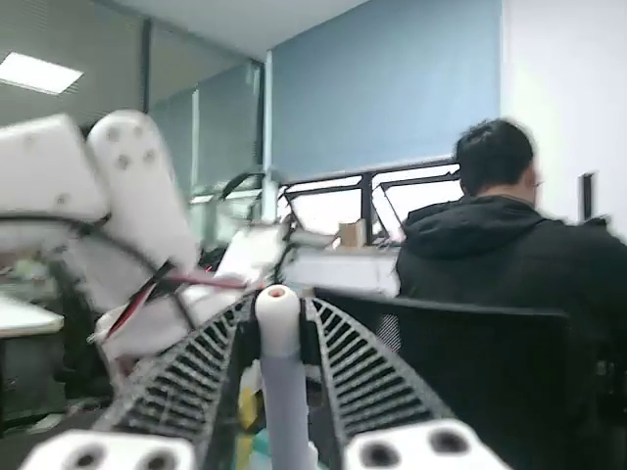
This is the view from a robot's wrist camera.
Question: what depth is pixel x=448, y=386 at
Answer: About 27 in.

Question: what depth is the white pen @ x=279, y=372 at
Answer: About 5 in.

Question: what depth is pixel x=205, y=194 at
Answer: About 132 in.

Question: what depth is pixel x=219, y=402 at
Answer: About 3 in.

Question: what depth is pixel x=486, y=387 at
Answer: About 27 in.

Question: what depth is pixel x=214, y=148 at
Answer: About 134 in.

